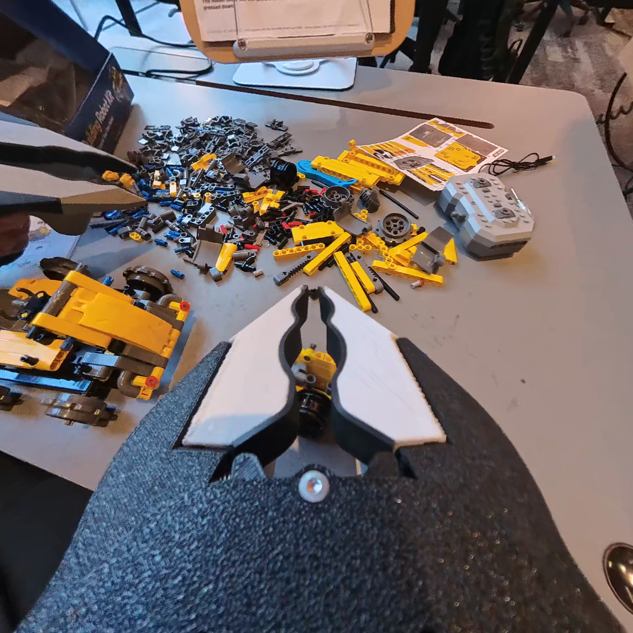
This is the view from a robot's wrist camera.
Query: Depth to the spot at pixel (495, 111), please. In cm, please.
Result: 44.1 centimeters, roughly.
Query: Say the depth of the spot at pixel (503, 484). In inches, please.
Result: Depth: 2.2 inches.
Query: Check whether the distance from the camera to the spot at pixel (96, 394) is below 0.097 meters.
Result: no
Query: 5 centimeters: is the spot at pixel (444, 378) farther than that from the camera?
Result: yes
